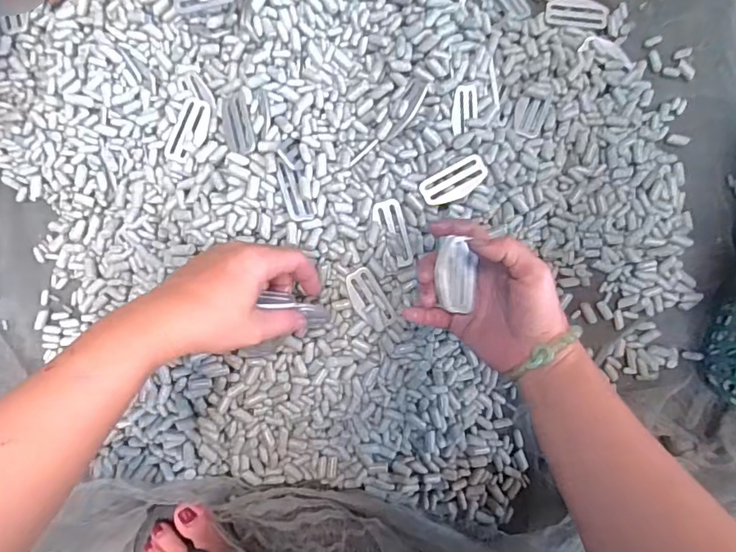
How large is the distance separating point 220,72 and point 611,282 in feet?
1.377

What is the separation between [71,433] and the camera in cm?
26.1

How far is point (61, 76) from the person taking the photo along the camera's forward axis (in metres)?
0.431

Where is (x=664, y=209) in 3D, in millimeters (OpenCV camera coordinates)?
(283, -63, 460)

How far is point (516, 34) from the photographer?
18.22 inches

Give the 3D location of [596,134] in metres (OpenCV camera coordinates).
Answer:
(0.218, -0.134, 0.459)

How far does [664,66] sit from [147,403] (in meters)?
0.584

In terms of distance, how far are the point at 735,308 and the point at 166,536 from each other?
0.563 metres

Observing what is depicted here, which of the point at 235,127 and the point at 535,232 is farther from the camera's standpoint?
the point at 535,232

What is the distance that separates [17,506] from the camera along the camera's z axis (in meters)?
0.236

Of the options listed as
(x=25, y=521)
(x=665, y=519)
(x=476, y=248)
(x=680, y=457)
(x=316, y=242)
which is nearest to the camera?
(x=25, y=521)

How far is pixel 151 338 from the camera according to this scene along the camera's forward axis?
29.0 cm

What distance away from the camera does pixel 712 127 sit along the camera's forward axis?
46.8cm

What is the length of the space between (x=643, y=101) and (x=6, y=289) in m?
0.638

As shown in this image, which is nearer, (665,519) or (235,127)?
(665,519)

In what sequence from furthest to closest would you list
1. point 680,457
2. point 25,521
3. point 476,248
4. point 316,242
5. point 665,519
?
point 680,457 → point 316,242 → point 476,248 → point 665,519 → point 25,521

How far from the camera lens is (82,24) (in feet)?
1.433

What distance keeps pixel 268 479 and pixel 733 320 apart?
1.499 ft

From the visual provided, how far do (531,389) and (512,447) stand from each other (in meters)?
0.168

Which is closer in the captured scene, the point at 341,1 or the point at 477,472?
the point at 341,1

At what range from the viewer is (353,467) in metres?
0.462

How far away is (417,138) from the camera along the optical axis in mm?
422

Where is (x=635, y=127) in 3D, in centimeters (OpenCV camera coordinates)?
(25.9, -14.3, 46.8)
